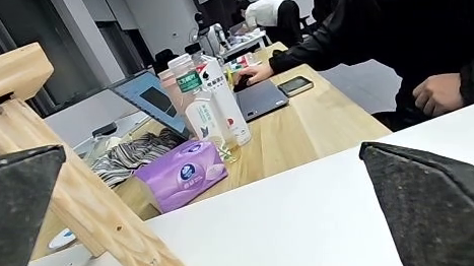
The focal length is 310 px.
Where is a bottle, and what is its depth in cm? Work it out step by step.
Position in the image: (205, 119)
Edge pixels: (175, 58), (225, 159)
Size in pixels = √((225 − 175)² + (159 − 58)²) = 113 px
Actual size ≈ 20.5 cm
Depth = focal length × actual size / size in pixels = 310 × 20.5 / 113 = 56.2 cm
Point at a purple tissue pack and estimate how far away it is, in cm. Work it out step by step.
Position in the image: (192, 168)
Edge pixels: (149, 193), (218, 154)
Size in pixels = √((218 − 149)² + (193 − 154)²) = 79 px
Actual size ≈ 12.4 cm
Depth = focal length × actual size / size in pixels = 310 × 12.4 / 79 = 48.7 cm
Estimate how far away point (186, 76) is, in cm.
54.0
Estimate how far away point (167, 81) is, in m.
0.593
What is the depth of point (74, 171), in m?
0.254
